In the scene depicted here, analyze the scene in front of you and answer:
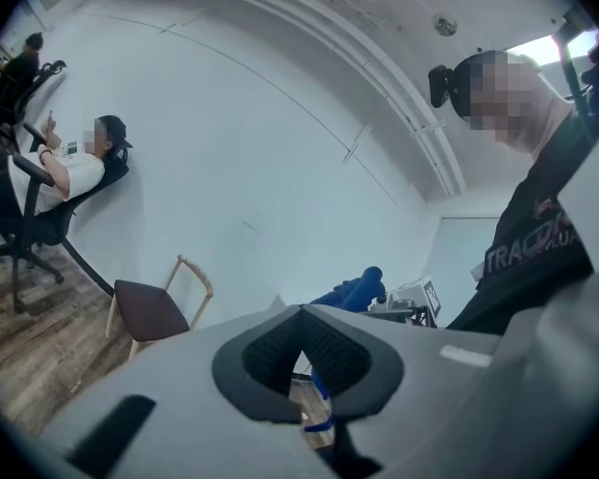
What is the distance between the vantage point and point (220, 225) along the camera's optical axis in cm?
99.8

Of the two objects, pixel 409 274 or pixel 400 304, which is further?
pixel 409 274

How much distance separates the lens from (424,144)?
4.545ft

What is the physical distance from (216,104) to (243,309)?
1.61 meters

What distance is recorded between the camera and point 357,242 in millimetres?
1455

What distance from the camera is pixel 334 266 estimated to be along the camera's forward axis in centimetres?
137.0

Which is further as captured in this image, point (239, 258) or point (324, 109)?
point (324, 109)

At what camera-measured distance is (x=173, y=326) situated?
2.075ft

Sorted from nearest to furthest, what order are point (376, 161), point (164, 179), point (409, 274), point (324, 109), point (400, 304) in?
point (400, 304)
point (164, 179)
point (324, 109)
point (376, 161)
point (409, 274)

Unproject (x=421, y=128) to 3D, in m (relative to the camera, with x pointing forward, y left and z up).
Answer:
(1.274, -1.416, 1.247)

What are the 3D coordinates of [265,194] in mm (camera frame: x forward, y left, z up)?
(1101, 251, 328)

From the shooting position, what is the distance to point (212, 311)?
1.01m

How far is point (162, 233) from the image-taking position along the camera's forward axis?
2.778ft

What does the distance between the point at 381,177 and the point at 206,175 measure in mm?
1695

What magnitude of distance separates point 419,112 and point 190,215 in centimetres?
246.8

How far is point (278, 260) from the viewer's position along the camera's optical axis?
1.17 metres

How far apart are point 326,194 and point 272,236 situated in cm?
58.2

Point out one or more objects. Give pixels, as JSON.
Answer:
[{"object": "chair", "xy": [147, 309]}]
